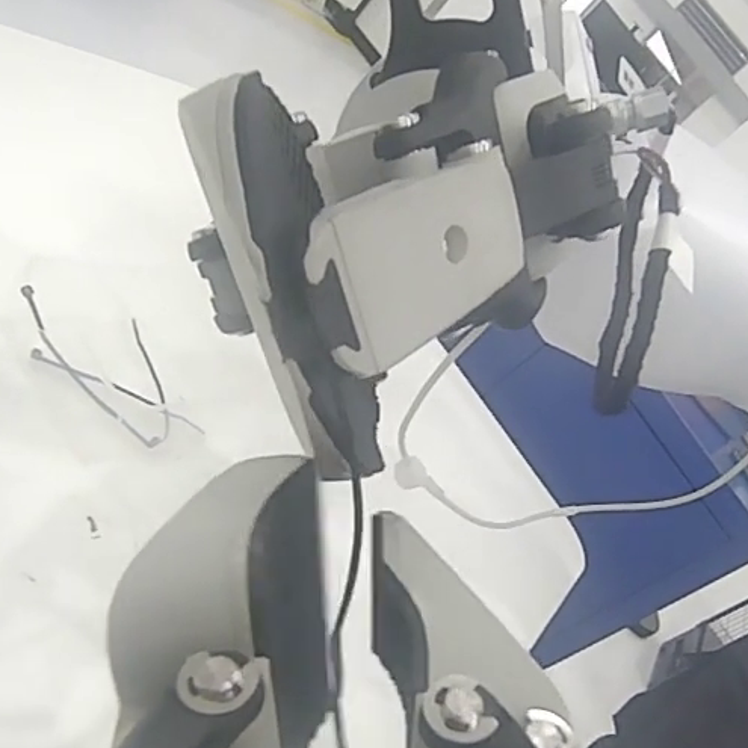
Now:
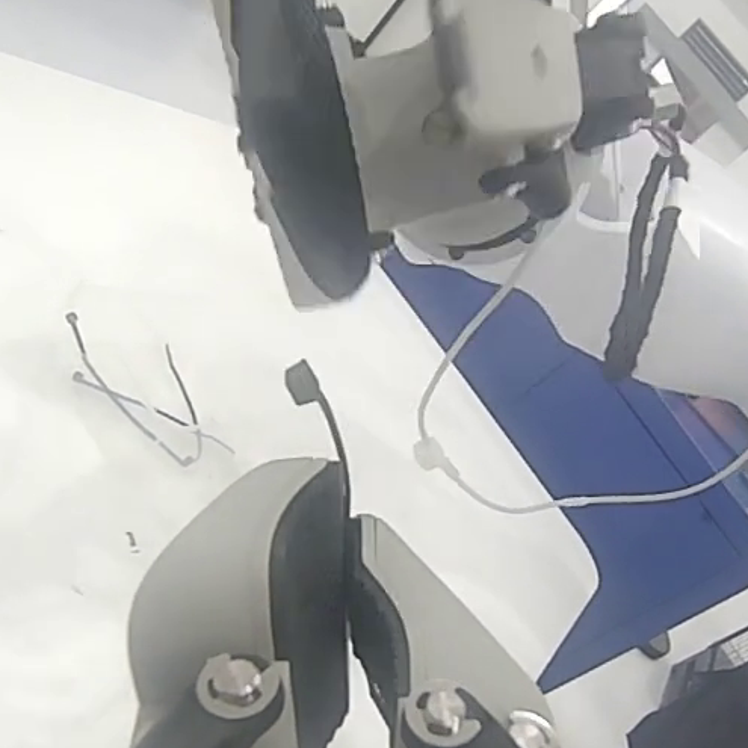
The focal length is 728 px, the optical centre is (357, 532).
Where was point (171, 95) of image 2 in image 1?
[144, 59]
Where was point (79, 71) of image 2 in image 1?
[60, 39]
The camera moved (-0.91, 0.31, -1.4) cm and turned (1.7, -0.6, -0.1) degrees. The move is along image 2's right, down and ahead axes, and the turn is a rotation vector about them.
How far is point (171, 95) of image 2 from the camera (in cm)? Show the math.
In image 1: (144, 59)
Lens distortion: too large to triangulate
Depth by eye ≈ 245.6 cm
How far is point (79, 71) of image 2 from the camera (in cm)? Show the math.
In image 1: (60, 39)
Lens distortion: too large to triangulate
Depth by eye ≈ 209.4 cm
